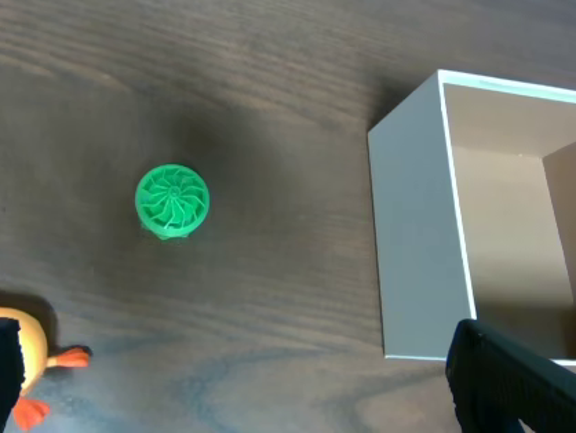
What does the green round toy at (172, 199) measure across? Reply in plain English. 5 centimetres or so.
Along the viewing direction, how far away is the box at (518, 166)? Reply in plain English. About 42 centimetres.
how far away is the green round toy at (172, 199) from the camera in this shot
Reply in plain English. 31 centimetres or so.
